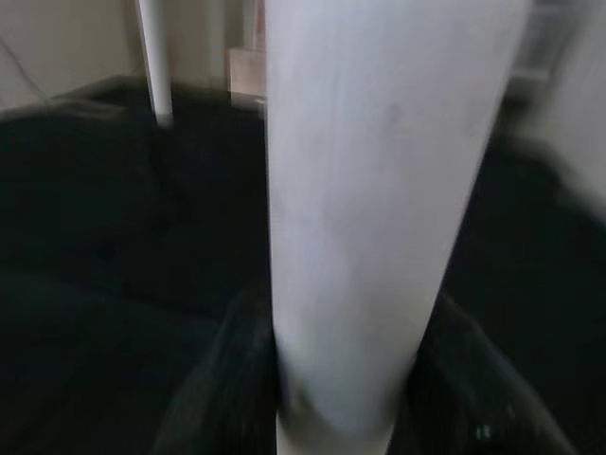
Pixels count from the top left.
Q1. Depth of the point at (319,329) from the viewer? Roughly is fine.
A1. 6 cm.

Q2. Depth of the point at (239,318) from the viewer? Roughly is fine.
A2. 7 cm.

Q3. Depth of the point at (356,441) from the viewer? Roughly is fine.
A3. 8 cm.

